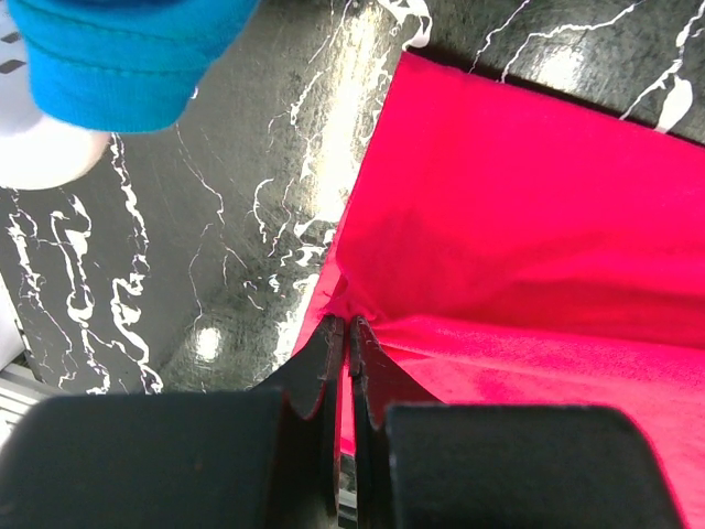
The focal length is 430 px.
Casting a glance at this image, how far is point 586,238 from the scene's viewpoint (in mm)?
189

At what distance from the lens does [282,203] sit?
22.1cm

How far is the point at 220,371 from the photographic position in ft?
1.060

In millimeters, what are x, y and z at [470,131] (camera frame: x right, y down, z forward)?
(49, -57, 178)

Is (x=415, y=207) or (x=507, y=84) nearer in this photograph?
(x=507, y=84)

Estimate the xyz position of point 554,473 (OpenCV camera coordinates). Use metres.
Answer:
(0.014, 0.014, 0.030)

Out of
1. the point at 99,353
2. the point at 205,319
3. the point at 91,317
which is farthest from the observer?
the point at 99,353

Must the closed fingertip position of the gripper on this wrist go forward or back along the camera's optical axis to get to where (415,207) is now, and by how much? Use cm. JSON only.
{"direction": "forward", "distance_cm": 5.4}

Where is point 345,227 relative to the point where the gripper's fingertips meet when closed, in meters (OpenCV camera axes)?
(-0.002, -0.040, 0.070)

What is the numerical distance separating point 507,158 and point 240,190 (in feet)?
0.427

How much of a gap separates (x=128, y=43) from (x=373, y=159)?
129 mm

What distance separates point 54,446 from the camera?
31mm

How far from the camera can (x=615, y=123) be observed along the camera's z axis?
16.3 cm

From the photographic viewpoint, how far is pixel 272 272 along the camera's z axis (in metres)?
0.251

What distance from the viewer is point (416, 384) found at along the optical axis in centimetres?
8.7

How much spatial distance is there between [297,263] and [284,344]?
70 mm

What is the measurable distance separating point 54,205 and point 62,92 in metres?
0.218

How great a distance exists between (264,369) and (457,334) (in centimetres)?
14.9

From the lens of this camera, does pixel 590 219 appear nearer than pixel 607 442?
No

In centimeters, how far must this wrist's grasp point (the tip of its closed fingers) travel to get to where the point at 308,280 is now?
10.2

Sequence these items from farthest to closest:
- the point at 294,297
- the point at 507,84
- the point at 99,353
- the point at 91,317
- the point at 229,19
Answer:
the point at 99,353, the point at 91,317, the point at 294,297, the point at 507,84, the point at 229,19

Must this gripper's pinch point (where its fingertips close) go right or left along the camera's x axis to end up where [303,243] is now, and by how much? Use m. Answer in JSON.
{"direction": "left", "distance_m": 0.025}

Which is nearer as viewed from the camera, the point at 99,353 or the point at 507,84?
the point at 507,84

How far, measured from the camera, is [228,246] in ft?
0.810

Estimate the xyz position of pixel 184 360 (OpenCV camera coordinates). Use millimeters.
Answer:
(-128, 70, 325)

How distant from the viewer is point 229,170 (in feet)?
0.713

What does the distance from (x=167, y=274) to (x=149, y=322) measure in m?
0.056
